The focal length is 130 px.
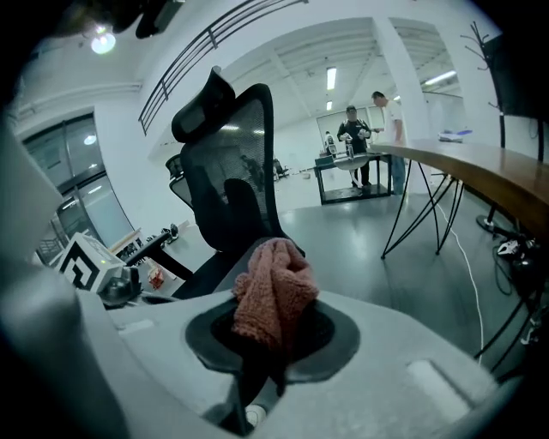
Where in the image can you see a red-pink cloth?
[273,291]

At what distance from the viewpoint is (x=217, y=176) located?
424 mm

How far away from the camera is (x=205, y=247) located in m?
1.847

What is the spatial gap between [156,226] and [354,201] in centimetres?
445.0

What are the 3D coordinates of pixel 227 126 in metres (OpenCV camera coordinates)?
(-0.155, -0.305, 0.348)

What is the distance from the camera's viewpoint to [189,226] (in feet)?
11.241

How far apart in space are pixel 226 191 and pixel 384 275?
976 millimetres

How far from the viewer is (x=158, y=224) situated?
2.817 meters

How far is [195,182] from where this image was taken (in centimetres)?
47.8

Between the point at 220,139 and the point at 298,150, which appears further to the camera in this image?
the point at 298,150

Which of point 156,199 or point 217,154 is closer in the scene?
point 217,154

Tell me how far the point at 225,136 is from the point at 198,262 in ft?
5.353

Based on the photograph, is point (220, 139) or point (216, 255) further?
point (216, 255)

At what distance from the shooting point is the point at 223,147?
379 mm

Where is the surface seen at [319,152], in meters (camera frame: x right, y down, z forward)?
(2.067, -3.301, 5.601)

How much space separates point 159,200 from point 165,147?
170.2cm

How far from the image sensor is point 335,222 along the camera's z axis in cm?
132.5

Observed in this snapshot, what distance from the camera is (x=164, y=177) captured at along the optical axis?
118.34 inches
